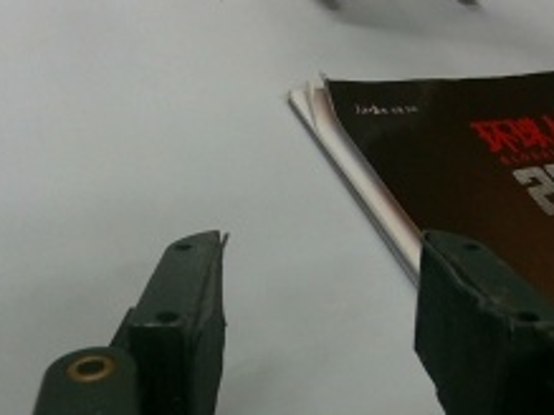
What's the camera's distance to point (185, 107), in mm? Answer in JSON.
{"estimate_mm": 190}

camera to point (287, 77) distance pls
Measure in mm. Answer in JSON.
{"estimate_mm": 221}

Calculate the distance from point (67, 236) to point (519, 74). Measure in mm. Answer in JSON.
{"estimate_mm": 245}

